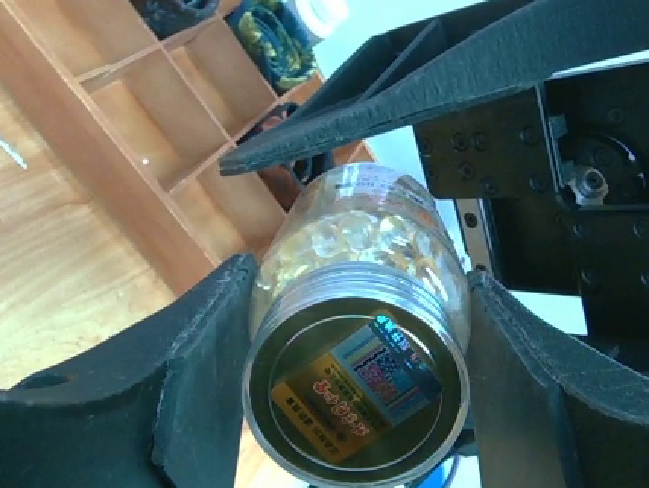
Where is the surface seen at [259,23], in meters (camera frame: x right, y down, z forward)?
(-0.058, -0.196, 0.521)

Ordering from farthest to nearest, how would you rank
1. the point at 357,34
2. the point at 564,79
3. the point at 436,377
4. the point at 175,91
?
the point at 357,34 > the point at 175,91 > the point at 564,79 > the point at 436,377

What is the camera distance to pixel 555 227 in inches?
7.57

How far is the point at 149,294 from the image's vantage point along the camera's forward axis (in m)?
0.402

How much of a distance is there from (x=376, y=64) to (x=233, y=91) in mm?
337

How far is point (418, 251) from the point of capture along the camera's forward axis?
12.5 cm

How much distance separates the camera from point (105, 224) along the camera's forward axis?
0.393m

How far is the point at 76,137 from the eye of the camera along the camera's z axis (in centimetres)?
36.6

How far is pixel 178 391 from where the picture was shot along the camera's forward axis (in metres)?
0.088

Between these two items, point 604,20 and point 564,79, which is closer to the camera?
point 604,20

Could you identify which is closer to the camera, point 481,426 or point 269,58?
point 481,426

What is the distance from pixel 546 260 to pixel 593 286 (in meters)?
0.028

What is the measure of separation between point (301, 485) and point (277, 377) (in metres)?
0.373

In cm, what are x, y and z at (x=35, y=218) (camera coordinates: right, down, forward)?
(-16.9, -1.6, 35.8)

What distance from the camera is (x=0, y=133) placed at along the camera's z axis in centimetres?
35.8

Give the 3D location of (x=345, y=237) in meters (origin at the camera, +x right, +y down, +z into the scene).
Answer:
(0.005, -0.001, 0.125)

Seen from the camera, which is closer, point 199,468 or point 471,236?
point 199,468

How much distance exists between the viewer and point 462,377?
109mm

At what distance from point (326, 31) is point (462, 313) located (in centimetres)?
49.6

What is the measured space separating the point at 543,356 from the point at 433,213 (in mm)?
72

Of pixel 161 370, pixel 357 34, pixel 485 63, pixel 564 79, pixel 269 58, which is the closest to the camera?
pixel 161 370

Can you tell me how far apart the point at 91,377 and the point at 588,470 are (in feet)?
0.200

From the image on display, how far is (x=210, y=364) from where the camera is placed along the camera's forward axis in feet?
0.344
